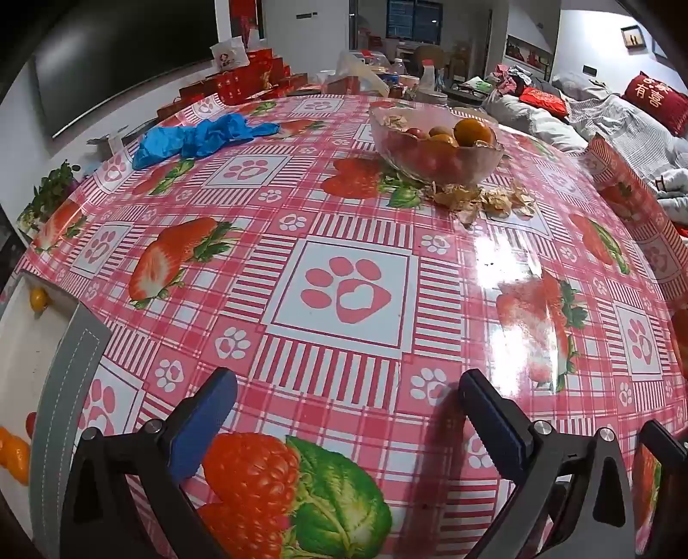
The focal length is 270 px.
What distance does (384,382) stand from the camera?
0.114 m

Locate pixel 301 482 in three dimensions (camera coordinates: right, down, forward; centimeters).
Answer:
(-1.8, 7.7, 8.8)

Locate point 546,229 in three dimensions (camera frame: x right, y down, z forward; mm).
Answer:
(179, -58, 184)

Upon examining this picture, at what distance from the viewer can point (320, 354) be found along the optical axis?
123 mm

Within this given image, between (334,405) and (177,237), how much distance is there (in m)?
0.172

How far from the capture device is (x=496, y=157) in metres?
0.180

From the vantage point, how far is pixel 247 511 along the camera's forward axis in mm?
77

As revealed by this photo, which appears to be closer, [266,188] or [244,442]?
[244,442]

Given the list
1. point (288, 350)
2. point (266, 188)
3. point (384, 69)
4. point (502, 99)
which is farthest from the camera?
point (502, 99)

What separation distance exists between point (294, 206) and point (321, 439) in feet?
0.521

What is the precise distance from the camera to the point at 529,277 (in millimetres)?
150

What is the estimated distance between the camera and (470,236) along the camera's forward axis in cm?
17.3

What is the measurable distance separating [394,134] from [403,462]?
216 mm

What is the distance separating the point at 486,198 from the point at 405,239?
0.097 meters

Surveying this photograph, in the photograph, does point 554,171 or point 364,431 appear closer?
point 364,431

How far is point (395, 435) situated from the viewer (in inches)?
3.93

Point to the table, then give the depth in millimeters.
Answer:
(344, 240), 168 millimeters

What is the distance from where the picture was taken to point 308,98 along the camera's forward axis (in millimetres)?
392
